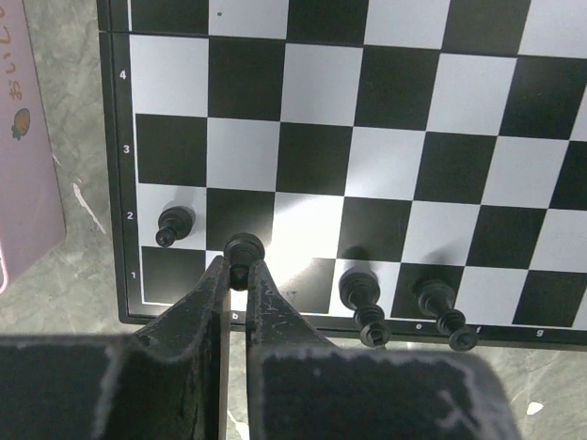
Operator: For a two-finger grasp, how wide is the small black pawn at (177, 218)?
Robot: around 1.5 cm
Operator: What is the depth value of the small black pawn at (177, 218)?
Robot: around 18.6 cm
